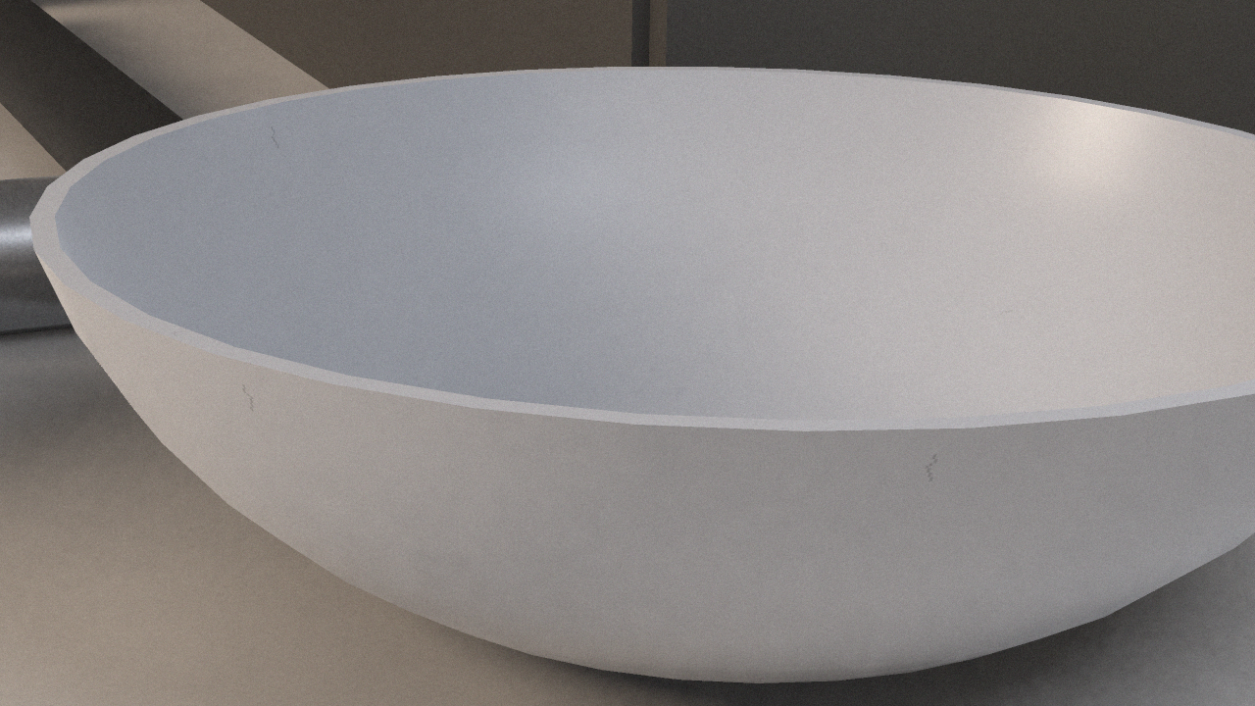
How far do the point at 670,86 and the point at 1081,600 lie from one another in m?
0.16

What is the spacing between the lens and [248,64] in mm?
639

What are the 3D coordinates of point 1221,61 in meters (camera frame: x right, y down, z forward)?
(0.120, -0.059, 0.457)

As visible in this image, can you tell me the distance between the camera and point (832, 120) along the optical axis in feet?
1.23

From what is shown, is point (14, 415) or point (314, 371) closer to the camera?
point (314, 371)

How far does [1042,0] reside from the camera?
43.6 centimetres

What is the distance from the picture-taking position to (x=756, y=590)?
0.739 feet

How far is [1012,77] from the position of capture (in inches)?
17.27

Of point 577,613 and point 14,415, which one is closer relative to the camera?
point 577,613

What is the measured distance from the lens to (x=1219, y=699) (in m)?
0.27

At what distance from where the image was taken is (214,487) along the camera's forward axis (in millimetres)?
261

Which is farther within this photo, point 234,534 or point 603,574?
point 234,534

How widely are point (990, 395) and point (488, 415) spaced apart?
0.15 meters

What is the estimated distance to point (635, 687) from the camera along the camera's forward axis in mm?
269

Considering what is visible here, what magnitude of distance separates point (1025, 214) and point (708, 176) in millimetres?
53

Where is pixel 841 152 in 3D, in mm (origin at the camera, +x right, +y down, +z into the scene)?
(35, -33, 373)

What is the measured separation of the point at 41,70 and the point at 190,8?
225 millimetres
